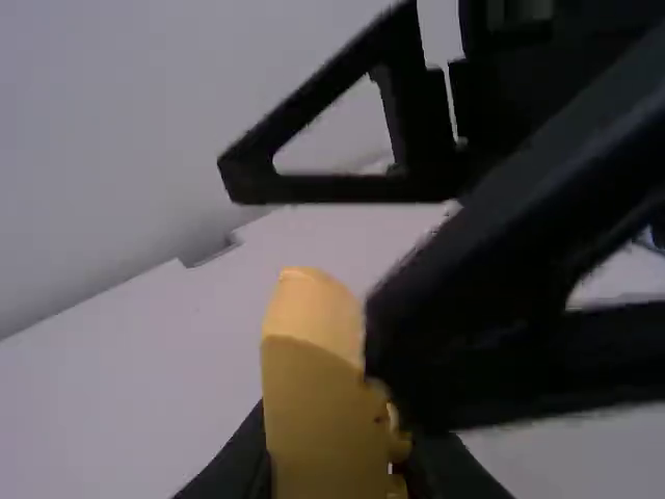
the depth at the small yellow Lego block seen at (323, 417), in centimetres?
6.0 centimetres.
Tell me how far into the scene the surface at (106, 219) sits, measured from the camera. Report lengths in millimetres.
407 millimetres.
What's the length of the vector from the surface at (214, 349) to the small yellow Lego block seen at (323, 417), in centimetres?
32.3 centimetres.
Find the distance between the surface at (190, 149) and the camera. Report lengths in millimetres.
428 millimetres.
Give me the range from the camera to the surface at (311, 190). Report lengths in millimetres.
124 millimetres.
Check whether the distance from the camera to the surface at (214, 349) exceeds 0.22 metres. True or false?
True.
